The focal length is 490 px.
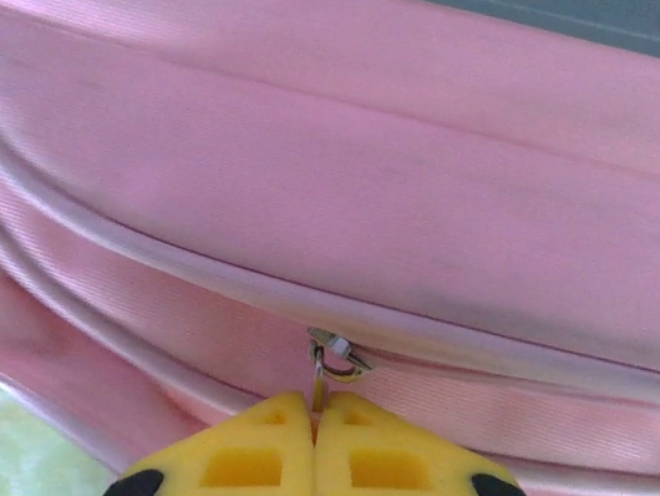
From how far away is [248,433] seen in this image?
0.245 ft

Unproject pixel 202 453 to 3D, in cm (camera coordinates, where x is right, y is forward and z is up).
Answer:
(-1.8, 6.9, -2.9)

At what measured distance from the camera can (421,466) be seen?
0.227 ft

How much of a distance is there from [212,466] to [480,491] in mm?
36

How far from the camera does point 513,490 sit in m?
0.062

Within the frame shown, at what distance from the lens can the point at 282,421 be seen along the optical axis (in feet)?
0.266

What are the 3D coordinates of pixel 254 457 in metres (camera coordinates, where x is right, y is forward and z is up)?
(-0.011, 0.071, -0.031)

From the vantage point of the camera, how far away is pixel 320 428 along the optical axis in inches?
3.04

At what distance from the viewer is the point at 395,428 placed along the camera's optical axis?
0.077 m

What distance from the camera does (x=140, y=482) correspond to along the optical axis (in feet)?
0.200

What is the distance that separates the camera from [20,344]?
13.5 centimetres

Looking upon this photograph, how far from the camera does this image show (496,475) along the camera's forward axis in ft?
0.214

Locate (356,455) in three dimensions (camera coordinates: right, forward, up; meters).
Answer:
(0.004, 0.071, -0.030)

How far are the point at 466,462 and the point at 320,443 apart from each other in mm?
20

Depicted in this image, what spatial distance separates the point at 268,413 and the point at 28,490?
0.163m
